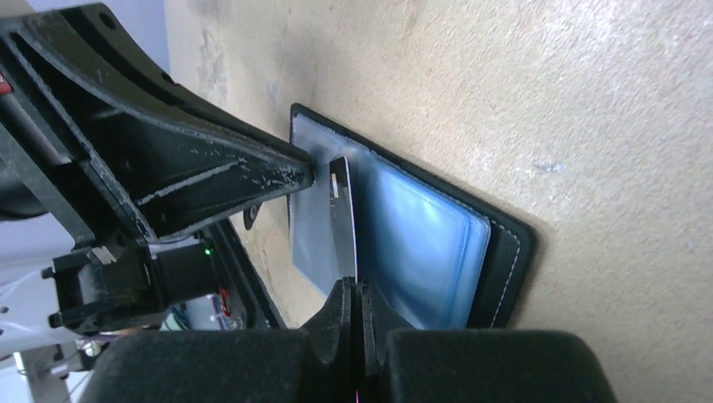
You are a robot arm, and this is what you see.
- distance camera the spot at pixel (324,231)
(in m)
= 0.198
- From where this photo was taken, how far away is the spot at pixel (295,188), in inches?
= 7.1
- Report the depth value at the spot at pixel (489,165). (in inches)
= 4.5
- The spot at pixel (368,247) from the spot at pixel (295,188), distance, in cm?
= 4.8
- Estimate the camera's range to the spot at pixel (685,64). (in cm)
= 7.2
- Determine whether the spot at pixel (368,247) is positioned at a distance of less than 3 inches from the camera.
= no
